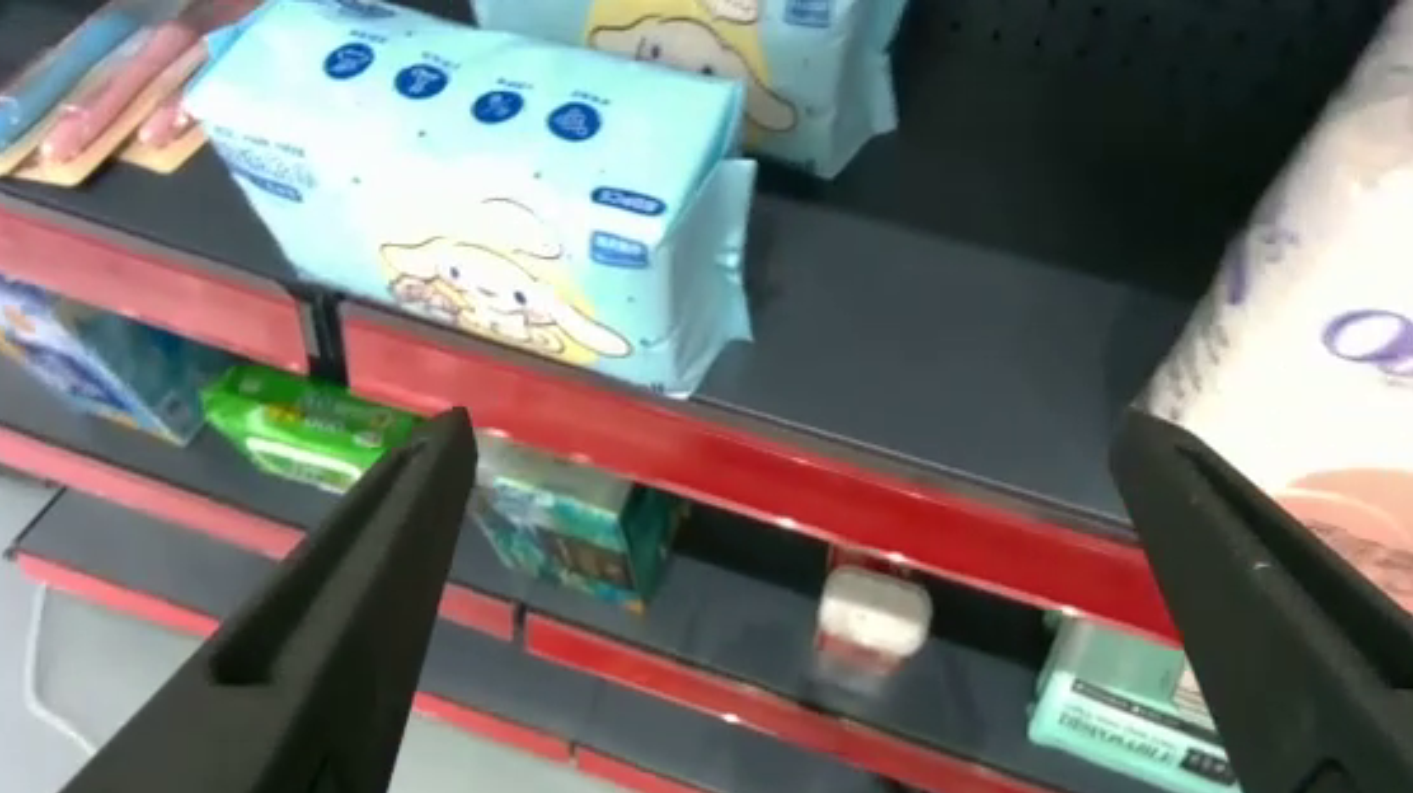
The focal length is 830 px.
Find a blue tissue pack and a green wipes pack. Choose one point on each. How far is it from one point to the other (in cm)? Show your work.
Blue tissue pack: pixel (491, 179), depth ≈ 28.8 cm
Green wipes pack: pixel (311, 433), depth ≈ 68.8 cm
Gap across the image ≈ 27.6 cm
Depth gap = 68.8 − 28.8 = 40.0 cm
Total distance = √(gap across the image² + depth gap²) = √(27.6² + 40.0²) = 48.6 cm
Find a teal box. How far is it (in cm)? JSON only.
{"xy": [123, 369], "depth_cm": 68.7}
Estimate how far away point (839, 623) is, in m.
0.65
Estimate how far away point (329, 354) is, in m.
0.40
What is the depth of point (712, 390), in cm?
36.0
